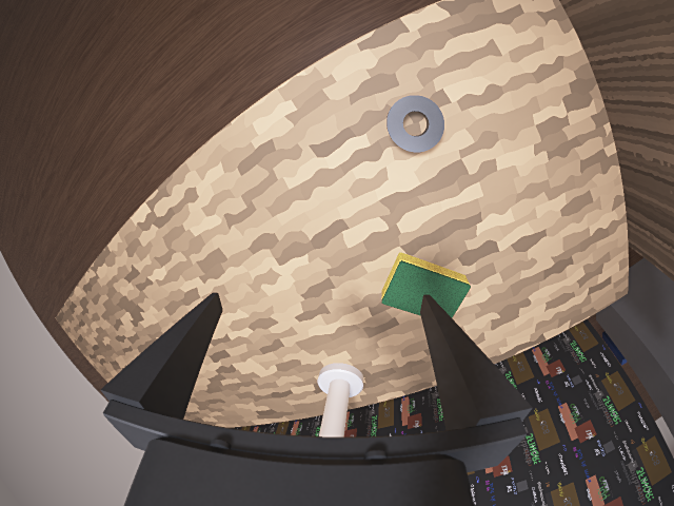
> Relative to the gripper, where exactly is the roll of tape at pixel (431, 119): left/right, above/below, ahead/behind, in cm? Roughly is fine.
The fingertips need to go 12 cm to the right, 6 cm up and 27 cm forward.
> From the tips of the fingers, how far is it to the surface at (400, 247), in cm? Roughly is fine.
Estimated at 32 cm.
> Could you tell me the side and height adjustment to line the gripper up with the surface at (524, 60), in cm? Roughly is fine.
Move 25 cm to the right and 17 cm up.
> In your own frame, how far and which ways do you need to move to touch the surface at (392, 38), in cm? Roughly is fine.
Roughly 7 cm to the right, 17 cm up and 30 cm forward.
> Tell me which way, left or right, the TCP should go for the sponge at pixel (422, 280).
I'm going with right.
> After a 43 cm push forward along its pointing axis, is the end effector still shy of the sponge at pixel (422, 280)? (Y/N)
N
